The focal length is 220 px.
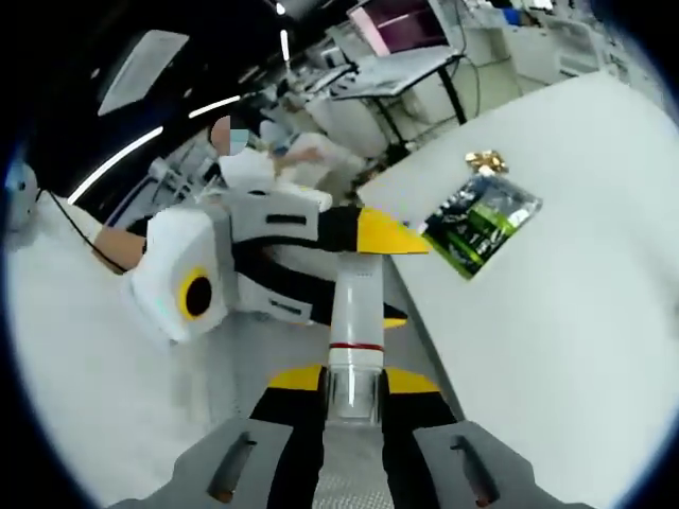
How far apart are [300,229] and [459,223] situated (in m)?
0.225

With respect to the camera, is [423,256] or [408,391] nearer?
[408,391]

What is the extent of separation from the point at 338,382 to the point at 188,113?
193.84 inches

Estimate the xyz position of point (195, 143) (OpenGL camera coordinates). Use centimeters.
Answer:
(-308.1, 238.4, -310.9)

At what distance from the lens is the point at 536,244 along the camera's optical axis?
198mm

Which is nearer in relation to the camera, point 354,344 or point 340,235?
point 354,344

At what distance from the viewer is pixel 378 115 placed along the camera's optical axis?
1390 mm

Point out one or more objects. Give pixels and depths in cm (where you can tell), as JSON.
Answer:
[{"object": "green-and-black sachet", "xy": [483, 223], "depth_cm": 24.9}, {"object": "person", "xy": [286, 148]}, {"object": "table", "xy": [573, 339]}]

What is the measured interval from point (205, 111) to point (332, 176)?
150.36 inches

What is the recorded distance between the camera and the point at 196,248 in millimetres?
93

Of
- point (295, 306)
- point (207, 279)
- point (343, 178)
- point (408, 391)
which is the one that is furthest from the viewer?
point (343, 178)

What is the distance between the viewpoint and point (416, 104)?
1.503m

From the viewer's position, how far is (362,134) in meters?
1.446

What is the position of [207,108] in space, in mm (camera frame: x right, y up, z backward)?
(-2736, 2944, -2766)

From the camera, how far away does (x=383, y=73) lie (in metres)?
0.422

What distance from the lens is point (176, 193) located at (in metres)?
3.141

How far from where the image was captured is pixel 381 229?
0.417ft

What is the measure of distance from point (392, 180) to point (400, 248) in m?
0.305
